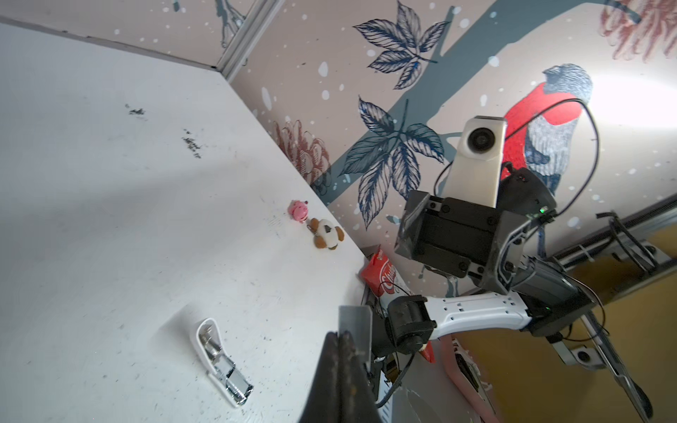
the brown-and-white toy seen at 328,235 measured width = 8.8 centimetres
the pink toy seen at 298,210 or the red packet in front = the pink toy
